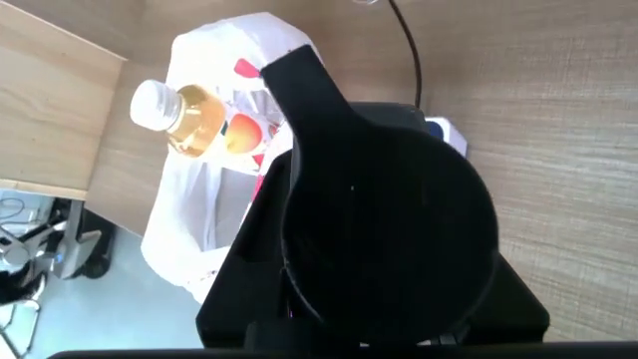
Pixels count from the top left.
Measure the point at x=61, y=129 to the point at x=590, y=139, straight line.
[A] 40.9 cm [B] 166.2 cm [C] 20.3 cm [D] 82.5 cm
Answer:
[D] 82.5 cm
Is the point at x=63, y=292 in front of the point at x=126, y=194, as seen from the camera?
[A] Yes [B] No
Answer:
[B] No
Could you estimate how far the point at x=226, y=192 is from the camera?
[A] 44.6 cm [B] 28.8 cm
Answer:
[A] 44.6 cm
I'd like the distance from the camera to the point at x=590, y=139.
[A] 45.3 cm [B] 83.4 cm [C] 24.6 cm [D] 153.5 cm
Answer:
[C] 24.6 cm
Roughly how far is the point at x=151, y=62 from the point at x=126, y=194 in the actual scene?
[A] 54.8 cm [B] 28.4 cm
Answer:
[B] 28.4 cm
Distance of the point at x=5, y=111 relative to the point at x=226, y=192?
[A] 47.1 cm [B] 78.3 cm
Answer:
[A] 47.1 cm
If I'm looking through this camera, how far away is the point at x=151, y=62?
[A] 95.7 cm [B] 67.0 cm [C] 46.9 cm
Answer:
[B] 67.0 cm
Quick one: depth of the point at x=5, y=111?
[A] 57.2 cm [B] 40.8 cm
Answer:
[A] 57.2 cm
